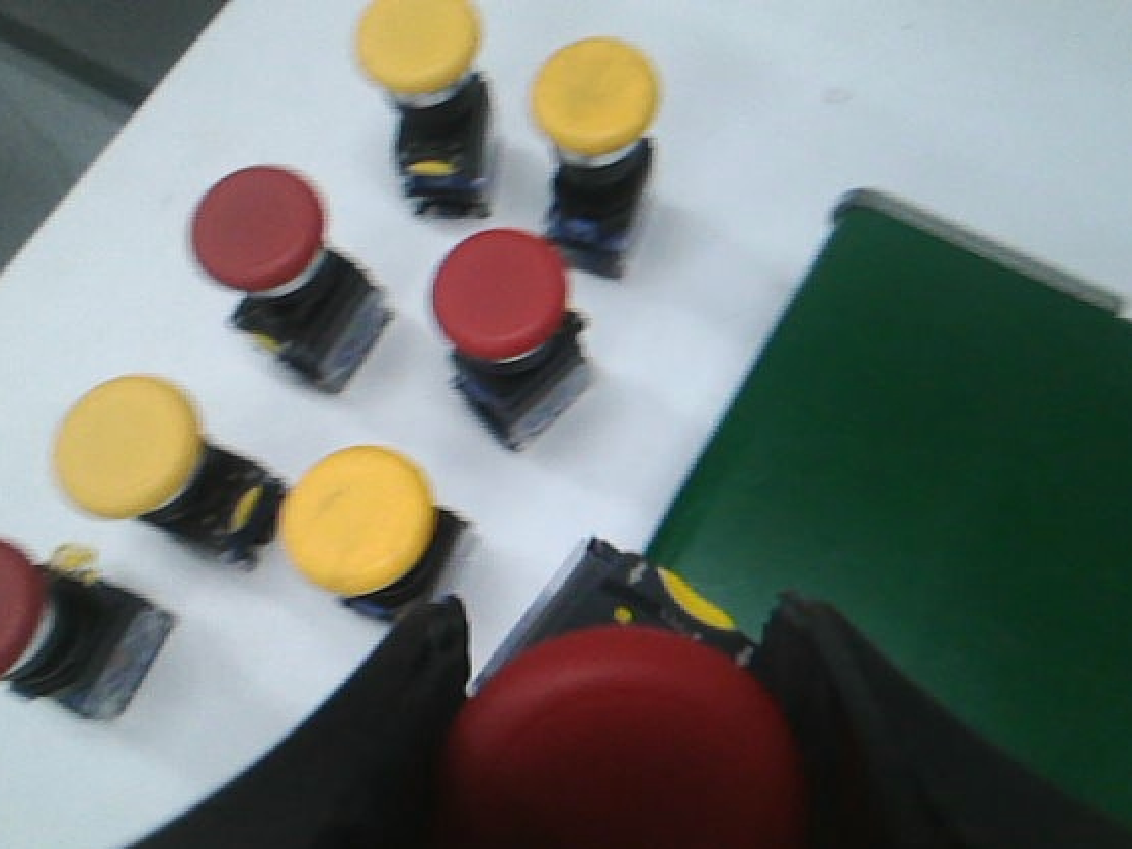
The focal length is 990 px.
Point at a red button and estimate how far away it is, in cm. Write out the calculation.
Pixel: (499, 284)
Edges: (434, 294), (566, 294)
Apparent size = 566 − 434 = 132 px
Actual size ≈ 3.6 cm
Distance from the camera = focal length × actual size / apparent size = 990 × 3.6 / 132 = 27.0 cm
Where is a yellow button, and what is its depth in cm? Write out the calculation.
Pixel: (130, 446)
Edges: (55, 470), (199, 422)
Apparent size = √((199 − 55)² + (470 − 422)²) = 152 px
Actual size ≈ 3.7 cm
Distance from the camera = focal length × actual size / apparent size = 990 × 3.7 / 152 = 24.1 cm
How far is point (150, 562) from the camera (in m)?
0.33
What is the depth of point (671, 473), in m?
0.33
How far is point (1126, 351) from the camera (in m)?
0.26
